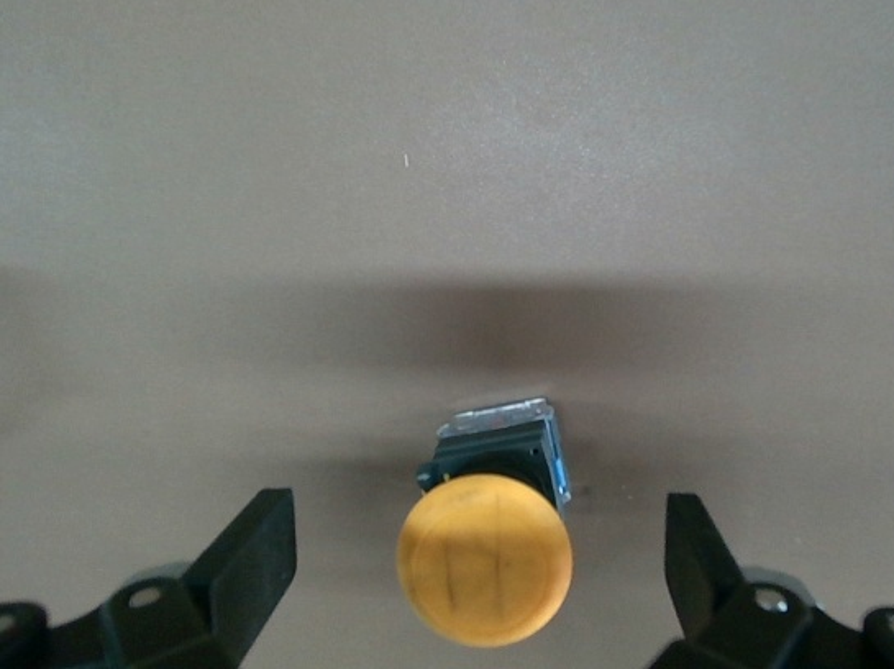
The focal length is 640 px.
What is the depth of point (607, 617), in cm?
21.7
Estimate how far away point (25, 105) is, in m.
0.21
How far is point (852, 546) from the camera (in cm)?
21.2
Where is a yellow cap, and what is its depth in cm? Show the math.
Pixel: (483, 546)
Edges: (397, 559), (571, 559)
Apparent size = 571 - 397 = 174 px
Real size ~ 3.7 cm
Distance from the camera = focal length * real size / apparent size = 640 * 3.7 / 174 = 13.6 cm
